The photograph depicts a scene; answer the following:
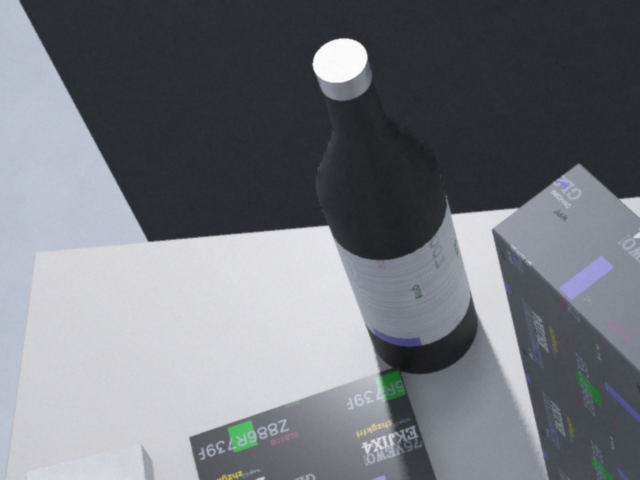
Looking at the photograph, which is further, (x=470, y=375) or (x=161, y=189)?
(x=161, y=189)

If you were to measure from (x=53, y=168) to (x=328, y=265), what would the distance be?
1251 millimetres

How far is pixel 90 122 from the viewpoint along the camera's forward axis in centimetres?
150.3

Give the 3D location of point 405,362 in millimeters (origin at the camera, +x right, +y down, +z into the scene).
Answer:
(58, 83, 1189)

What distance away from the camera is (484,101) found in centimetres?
146.4

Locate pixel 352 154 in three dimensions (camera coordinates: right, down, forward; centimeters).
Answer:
(1.9, -5.0, 101.9)

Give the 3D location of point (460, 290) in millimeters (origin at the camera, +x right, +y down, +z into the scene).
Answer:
(92, 33, 1149)

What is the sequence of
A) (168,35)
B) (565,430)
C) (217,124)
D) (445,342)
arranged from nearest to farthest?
(565,430) < (445,342) < (168,35) < (217,124)

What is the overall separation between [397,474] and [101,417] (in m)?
0.223

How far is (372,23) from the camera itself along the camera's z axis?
1.382 meters

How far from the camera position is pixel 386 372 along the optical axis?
3.920 feet

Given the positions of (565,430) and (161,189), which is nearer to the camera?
(565,430)

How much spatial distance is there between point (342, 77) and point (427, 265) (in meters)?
0.175

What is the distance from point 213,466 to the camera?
46.59 inches

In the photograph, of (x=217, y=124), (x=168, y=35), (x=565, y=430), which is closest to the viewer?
(x=565, y=430)

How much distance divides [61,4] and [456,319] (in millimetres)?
432

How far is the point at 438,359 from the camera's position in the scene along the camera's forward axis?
118.5cm

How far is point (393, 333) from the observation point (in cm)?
115.6

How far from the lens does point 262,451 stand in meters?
1.182

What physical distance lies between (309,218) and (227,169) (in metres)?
0.106

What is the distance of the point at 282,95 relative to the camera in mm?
1464

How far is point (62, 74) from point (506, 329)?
0.464m

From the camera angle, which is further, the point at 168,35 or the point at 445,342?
the point at 168,35
